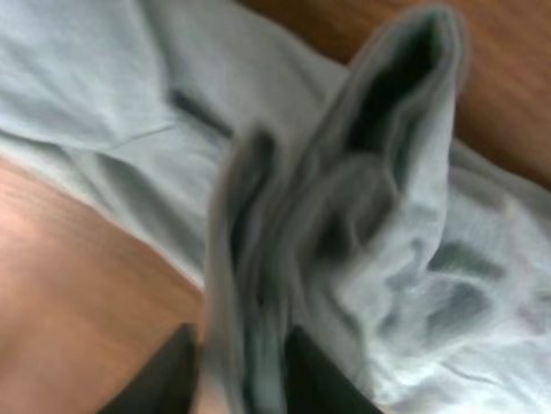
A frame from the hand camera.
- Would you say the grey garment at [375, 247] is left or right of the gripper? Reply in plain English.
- With the gripper as reference, the grey garment at [375, 247] sits to the right.
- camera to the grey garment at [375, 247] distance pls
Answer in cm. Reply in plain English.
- The picture puts the grey garment at [375, 247] at a depth of 16.4 centimetres.
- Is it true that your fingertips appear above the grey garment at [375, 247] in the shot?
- No.
